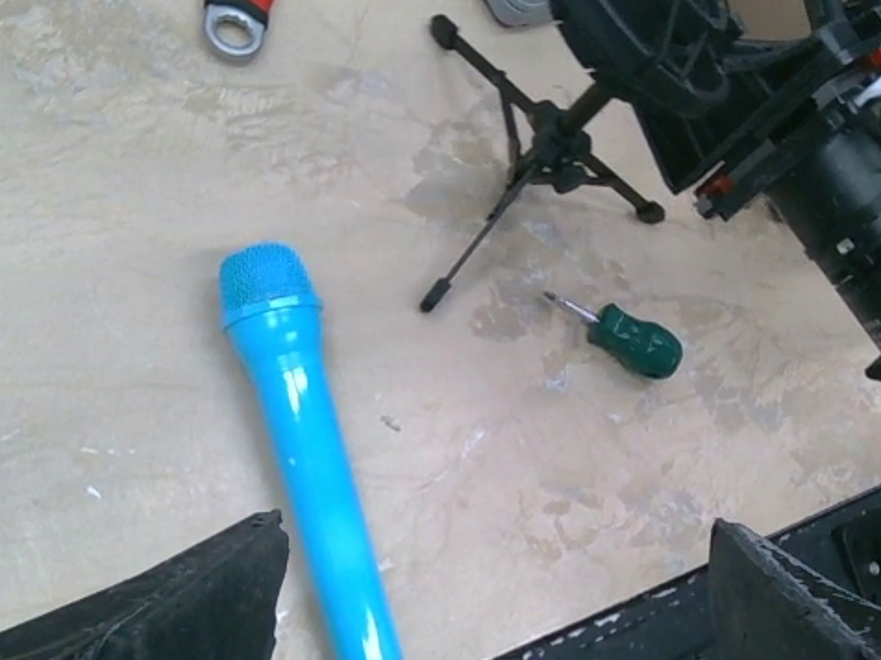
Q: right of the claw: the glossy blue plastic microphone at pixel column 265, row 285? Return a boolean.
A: False
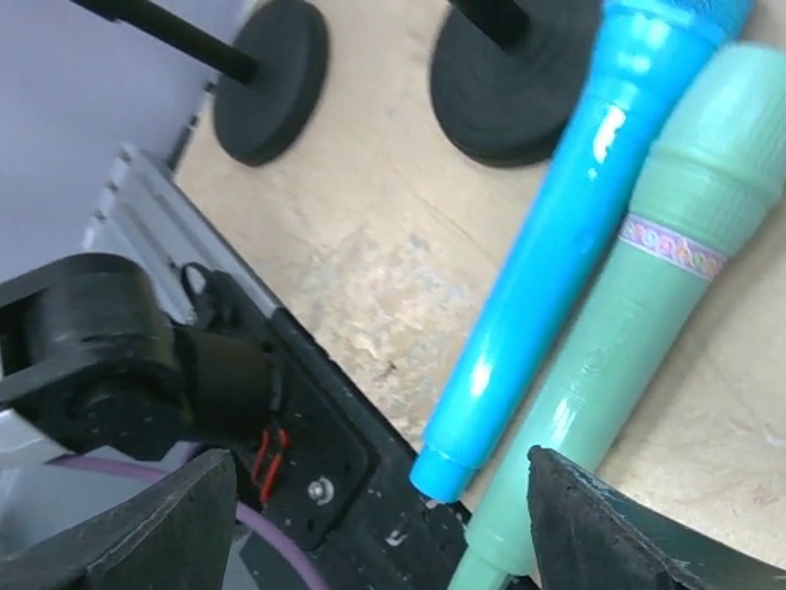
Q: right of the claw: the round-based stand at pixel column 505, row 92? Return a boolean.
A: True
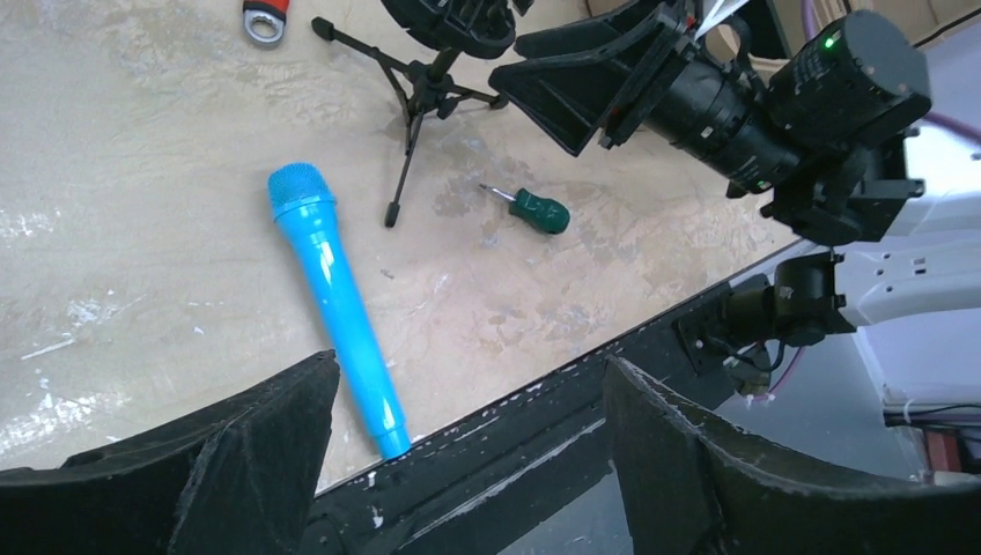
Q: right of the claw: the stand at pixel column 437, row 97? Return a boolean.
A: False
